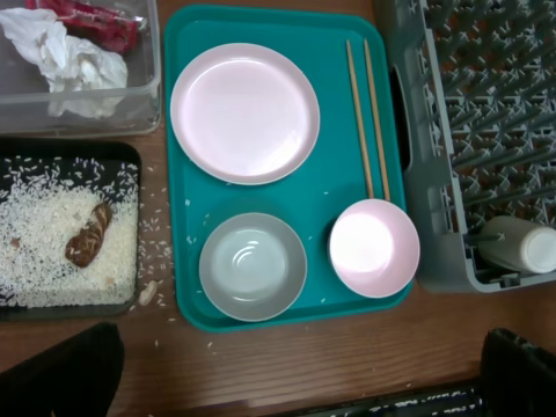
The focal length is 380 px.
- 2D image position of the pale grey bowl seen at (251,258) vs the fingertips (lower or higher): Higher
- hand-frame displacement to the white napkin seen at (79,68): 250mm left, 30mm up, 371mm forward
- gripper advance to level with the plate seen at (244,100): 429mm
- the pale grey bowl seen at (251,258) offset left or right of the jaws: 62mm left
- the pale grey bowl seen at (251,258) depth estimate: 455mm
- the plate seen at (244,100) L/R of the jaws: Left
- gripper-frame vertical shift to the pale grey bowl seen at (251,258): 181mm down
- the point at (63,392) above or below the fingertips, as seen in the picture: Below
